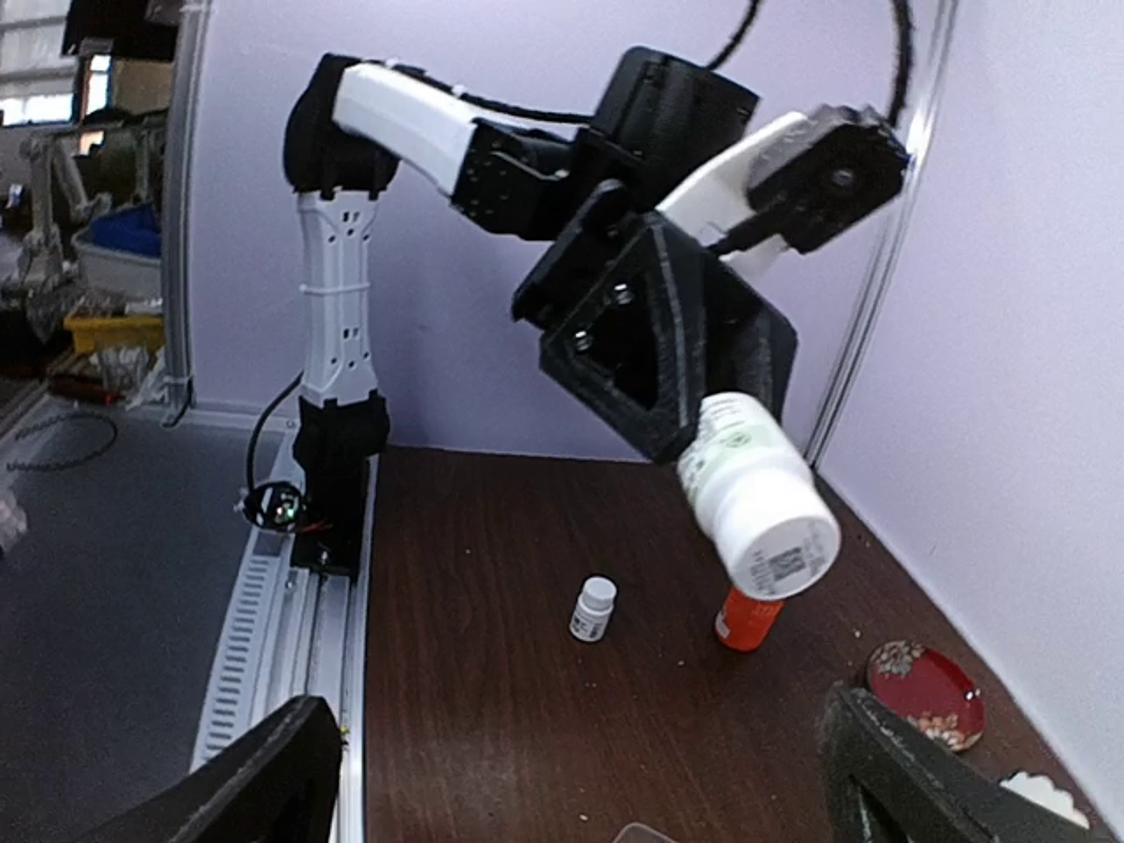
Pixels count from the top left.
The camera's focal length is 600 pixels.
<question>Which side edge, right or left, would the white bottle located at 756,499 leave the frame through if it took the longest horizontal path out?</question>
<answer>left</answer>
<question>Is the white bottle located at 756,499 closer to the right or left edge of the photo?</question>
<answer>right</answer>
